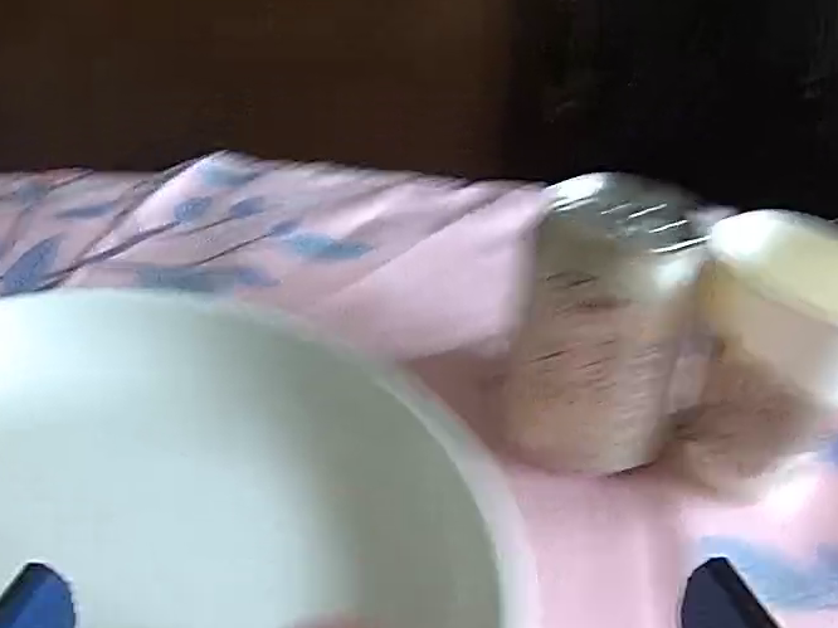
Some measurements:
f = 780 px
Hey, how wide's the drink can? about 5.2 cm
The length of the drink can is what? about 10.5 cm
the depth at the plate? about 24.3 cm
